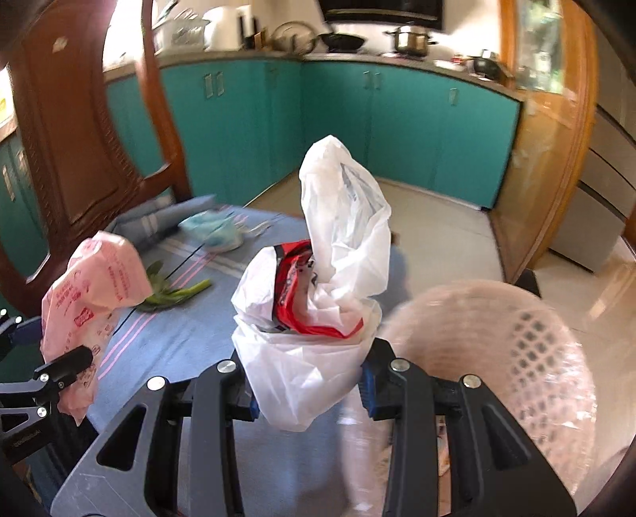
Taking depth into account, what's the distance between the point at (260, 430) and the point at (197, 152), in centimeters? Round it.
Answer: 90 cm.
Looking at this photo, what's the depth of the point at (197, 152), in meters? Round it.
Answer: 0.77 m.
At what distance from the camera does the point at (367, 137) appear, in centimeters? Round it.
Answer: 131 cm.
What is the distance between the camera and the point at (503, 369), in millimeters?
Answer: 224 mm.
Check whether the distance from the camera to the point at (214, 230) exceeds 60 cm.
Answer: No.
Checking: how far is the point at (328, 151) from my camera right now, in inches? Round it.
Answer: 4 in.
